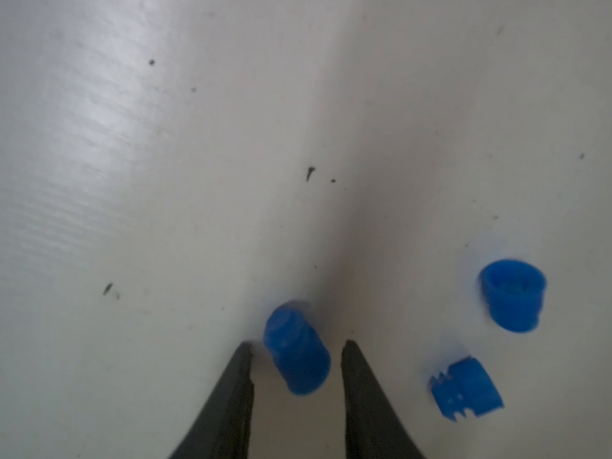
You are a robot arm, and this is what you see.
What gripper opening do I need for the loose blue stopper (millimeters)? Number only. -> 16
